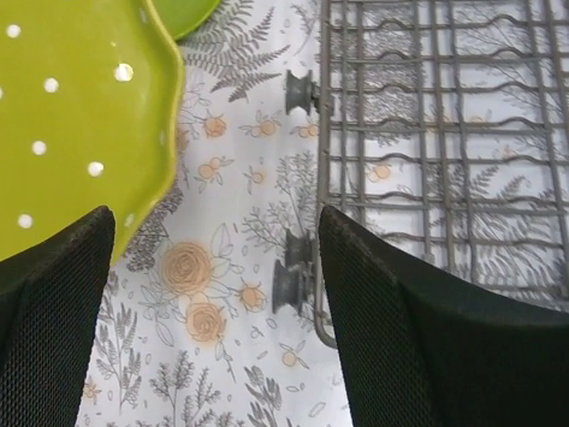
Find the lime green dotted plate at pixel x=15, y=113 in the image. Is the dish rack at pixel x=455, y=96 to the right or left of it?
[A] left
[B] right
[B]
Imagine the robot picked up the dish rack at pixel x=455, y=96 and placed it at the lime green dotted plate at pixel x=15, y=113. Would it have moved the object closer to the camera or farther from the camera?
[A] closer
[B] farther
[A]
